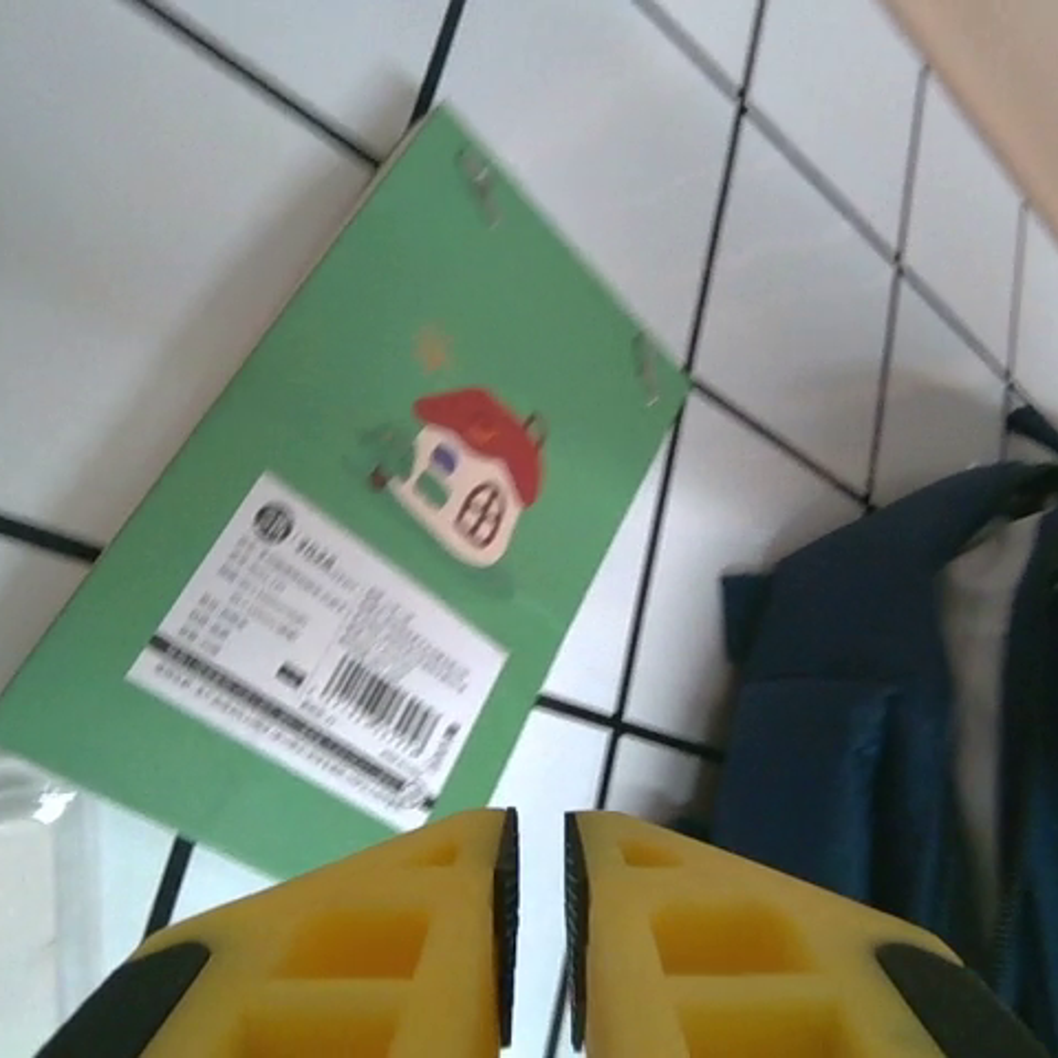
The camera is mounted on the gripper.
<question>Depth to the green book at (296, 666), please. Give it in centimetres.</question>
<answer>15.5</answer>
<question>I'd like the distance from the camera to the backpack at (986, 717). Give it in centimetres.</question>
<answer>21.6</answer>
